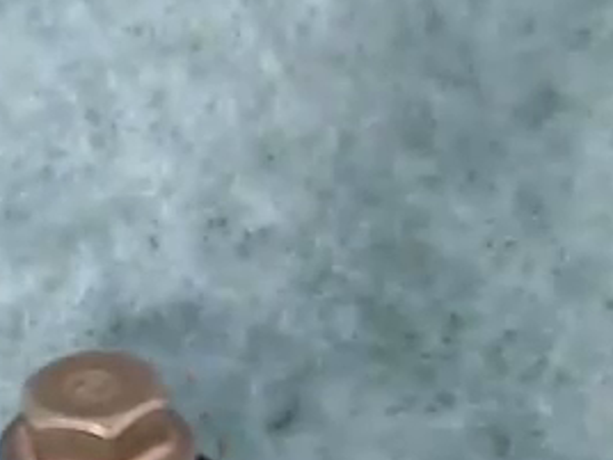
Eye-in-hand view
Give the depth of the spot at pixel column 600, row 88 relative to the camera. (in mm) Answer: 146 millimeters
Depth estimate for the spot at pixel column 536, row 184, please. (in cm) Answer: 14.5 centimeters
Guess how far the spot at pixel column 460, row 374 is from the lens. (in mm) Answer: 146 millimeters
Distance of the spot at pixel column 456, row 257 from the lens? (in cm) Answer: 14.3 centimeters
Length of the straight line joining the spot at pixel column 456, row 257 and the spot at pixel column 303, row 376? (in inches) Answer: 1.0 inches
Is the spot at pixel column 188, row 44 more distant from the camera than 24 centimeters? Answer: No
